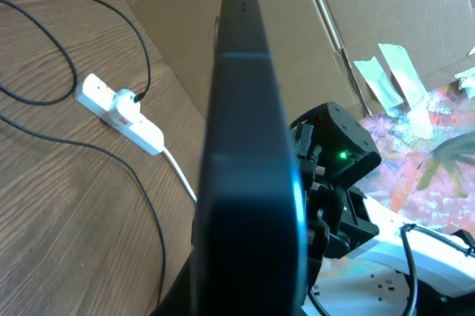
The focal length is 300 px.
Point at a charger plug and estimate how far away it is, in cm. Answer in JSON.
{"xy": [112, 106], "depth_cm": 53.7}
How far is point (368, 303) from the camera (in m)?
0.43
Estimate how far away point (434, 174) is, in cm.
93.8
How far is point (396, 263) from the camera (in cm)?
35.0
